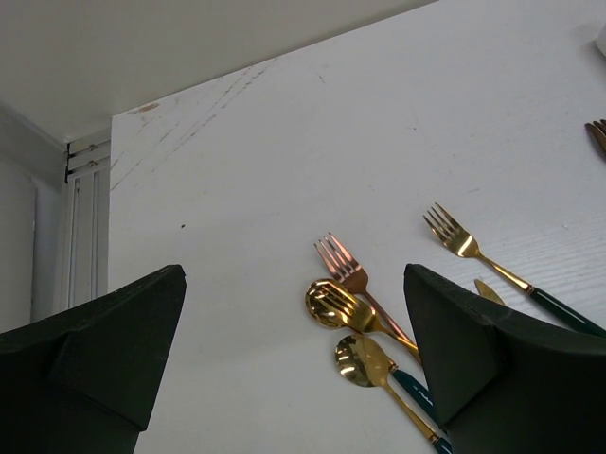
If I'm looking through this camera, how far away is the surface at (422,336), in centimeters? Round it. 13 cm or so.
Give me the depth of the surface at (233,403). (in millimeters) I'd say 325 mm.
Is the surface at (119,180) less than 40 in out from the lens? Yes
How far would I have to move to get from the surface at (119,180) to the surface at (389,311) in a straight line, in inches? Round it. My estimate is 15 in.
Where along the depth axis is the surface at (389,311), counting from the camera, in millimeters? Approximately 327 mm.
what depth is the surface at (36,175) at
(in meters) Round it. About 0.59 m.
